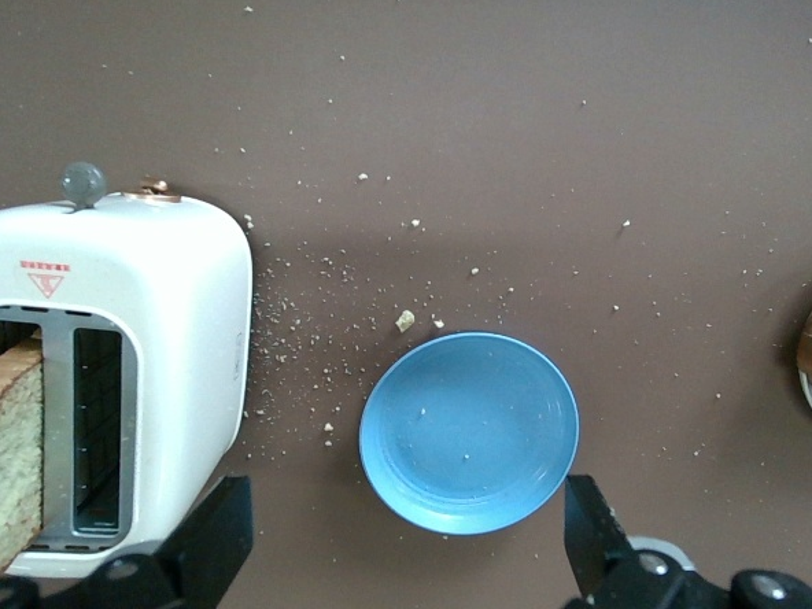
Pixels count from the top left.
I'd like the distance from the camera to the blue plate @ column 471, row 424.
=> 492 mm.
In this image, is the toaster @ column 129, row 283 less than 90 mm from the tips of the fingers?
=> No.
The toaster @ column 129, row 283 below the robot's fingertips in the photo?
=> No.
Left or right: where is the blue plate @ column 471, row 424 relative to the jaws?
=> Right.
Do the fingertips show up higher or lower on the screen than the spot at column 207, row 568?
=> Higher.
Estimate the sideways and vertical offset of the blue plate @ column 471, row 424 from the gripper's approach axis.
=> Right by 35 mm, down by 95 mm.
